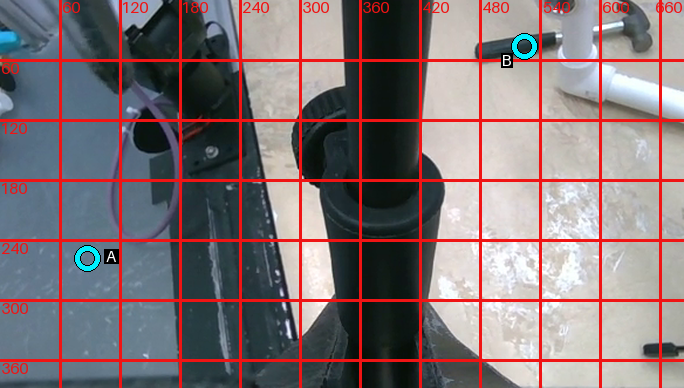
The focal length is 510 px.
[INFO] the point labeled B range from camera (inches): 20.1
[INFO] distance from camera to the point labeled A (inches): 22.7
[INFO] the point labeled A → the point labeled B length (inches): 20.3
